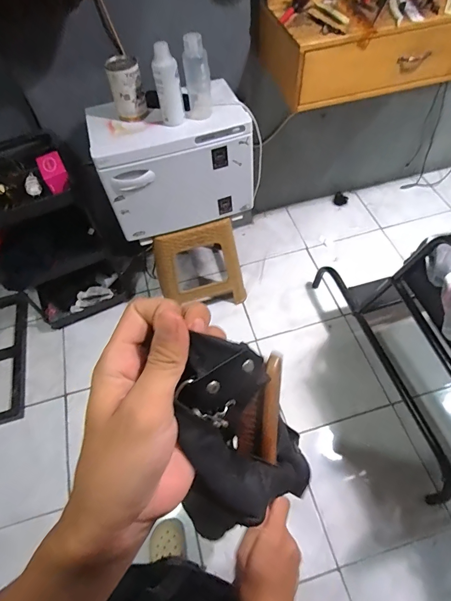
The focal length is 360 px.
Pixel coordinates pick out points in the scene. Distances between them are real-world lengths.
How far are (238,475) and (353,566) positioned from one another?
117.3cm

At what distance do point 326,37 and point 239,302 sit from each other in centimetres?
97.3

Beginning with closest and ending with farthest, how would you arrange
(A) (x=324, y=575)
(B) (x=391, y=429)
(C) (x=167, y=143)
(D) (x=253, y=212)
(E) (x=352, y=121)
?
(C) (x=167, y=143) → (A) (x=324, y=575) → (B) (x=391, y=429) → (E) (x=352, y=121) → (D) (x=253, y=212)

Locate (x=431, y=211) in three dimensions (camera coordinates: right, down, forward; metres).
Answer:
(1.047, -0.452, 1.810)

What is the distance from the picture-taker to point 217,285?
1.44 m

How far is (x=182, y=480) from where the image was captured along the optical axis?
19.7cm

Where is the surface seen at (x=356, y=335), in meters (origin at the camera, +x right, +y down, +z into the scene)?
(0.544, 0.146, 1.478)

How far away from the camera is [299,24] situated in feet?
3.31

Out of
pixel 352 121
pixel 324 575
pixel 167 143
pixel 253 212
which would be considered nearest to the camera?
pixel 167 143

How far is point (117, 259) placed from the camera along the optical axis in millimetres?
1632

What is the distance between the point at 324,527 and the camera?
43.80 inches

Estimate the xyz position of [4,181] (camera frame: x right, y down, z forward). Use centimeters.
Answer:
(-71.5, -38.6, 115.4)

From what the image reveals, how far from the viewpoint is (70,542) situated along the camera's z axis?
0.18 metres

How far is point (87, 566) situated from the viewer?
180mm

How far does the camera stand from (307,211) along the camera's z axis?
1874 millimetres

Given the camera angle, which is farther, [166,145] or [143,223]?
[143,223]

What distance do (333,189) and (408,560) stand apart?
1.60 meters

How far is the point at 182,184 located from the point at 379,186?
1.36m

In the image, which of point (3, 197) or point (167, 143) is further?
point (3, 197)

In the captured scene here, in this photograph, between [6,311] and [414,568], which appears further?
[6,311]

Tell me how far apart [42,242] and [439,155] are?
194.8cm

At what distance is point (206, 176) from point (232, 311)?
27.21 inches

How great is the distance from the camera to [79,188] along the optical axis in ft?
3.79
